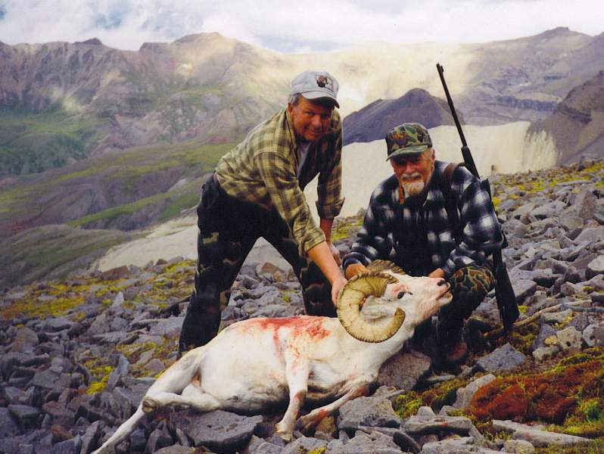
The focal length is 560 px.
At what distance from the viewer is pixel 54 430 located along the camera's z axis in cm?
706

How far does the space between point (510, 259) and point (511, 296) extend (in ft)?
15.9

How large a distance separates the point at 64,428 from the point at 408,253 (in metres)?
5.09

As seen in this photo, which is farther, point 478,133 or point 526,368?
point 478,133

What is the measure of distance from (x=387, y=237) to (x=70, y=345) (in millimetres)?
7718

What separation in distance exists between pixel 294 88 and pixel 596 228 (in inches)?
321

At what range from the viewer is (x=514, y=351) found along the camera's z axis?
604cm

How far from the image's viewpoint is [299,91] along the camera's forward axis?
18.6 feet

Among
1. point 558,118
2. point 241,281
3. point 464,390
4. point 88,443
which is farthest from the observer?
point 558,118

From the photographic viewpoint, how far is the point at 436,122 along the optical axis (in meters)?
60.0

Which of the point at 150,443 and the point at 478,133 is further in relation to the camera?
the point at 478,133

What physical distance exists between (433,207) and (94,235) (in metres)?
49.1

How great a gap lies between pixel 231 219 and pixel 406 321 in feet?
8.15

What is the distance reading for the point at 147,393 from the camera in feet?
18.9

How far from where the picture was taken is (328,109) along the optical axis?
5812 mm

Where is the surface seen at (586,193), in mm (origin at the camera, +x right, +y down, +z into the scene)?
(7241, -856, 14188)

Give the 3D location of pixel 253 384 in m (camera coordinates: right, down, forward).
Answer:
(-0.50, 1.65, 5.83)

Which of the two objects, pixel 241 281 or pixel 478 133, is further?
pixel 478 133

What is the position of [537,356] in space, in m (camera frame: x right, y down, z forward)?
(2.48, 1.37, 5.89)

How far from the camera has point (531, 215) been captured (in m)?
15.6

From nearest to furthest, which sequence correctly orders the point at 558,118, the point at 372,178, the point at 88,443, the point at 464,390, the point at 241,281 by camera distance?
1. the point at 464,390
2. the point at 88,443
3. the point at 241,281
4. the point at 372,178
5. the point at 558,118

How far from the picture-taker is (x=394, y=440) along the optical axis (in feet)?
15.0

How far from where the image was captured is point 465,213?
6.19m
